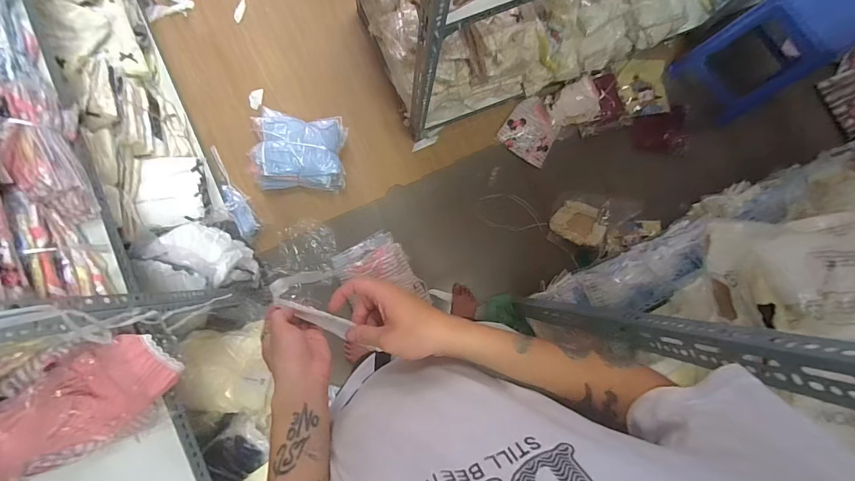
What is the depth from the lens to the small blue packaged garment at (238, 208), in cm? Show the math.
Edges: (225, 184), (253, 237)
True size parallel to the image plane ≈ 22.7 cm
Size in the image = √((253 − 225)² + (237 − 184)²) = 60 px
Focal length ≈ 380 px
Depth = focal length × true size ÷ size in the image = 380 × 22.7 ÷ 60 = 143.8 cm
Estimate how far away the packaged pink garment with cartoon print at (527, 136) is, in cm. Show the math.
Edges: (543, 100), (508, 150)
True size parallel to the image plane ≈ 25.1 cm
Size in the image = √((543 − 508)² + (150 − 100)²) = 61 px
Depth = focal length × true size ÷ size in the image = 380 × 25.1 ÷ 61 = 156.4 cm
